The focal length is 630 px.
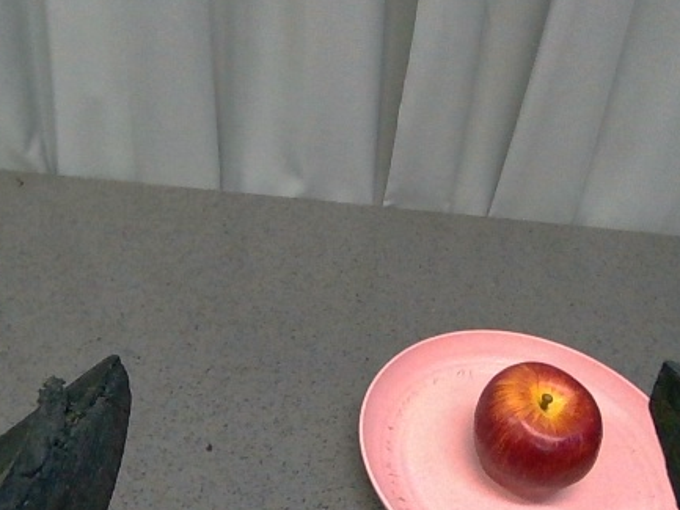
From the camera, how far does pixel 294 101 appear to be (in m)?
0.704

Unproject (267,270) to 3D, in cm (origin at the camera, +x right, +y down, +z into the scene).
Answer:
(-7.2, 1.6, 62.7)

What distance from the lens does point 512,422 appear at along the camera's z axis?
38.7 centimetres

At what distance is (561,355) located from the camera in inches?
19.97

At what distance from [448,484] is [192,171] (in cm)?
49.8

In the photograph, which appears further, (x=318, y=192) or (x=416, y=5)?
(x=318, y=192)

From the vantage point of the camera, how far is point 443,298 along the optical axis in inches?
23.81

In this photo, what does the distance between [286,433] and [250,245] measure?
26.0 centimetres

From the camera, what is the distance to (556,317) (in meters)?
0.595

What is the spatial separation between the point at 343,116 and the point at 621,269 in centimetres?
34.4

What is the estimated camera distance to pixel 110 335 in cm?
52.9

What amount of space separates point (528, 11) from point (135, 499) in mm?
566

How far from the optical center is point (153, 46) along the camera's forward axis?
67.8cm

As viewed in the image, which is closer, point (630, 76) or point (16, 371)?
point (16, 371)

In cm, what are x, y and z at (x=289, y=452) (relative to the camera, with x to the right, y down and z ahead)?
(-3.5, 13.8, 43.5)

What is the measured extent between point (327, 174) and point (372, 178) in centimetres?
5.4

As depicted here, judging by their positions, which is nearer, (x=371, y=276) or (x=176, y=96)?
(x=371, y=276)

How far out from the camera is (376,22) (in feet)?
2.119

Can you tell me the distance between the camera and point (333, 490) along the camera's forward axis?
1.347 feet

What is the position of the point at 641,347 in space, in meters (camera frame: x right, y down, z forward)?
(0.272, 0.084, 0.567)

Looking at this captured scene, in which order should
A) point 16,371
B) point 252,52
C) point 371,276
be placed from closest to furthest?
point 16,371
point 371,276
point 252,52

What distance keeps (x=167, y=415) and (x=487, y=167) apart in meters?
0.454

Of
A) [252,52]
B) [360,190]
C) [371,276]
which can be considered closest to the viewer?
[371,276]
